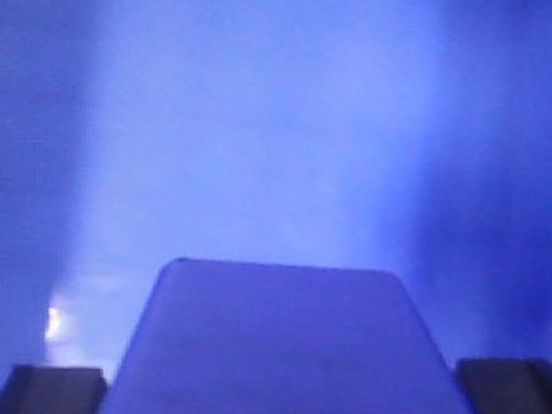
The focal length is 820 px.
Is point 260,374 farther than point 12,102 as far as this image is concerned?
No

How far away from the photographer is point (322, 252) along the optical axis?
1.007ft

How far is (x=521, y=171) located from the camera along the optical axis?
0.314 m

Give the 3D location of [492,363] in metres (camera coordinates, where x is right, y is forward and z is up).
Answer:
(0.027, 0.104, -0.020)

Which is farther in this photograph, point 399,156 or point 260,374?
point 399,156

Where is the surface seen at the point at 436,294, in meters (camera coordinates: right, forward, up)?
(0.060, 0.308, -0.033)

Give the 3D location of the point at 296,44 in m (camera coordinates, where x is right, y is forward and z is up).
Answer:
(0.008, 0.313, 0.062)

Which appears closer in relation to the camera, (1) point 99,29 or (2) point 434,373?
(2) point 434,373

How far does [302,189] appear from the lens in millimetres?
309

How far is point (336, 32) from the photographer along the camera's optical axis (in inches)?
12.36

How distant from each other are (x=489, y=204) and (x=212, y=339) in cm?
23.4

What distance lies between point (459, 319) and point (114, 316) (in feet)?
0.417

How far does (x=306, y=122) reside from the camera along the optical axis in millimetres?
311

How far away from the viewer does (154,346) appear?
0.310 feet

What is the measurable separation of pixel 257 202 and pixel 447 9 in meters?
0.105

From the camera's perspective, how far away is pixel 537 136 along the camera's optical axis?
1.036ft

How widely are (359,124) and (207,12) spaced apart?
0.071 meters

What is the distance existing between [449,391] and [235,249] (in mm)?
219

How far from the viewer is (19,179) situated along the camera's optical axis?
11.84 inches

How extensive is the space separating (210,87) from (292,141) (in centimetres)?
3.7

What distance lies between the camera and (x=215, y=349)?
0.094 metres
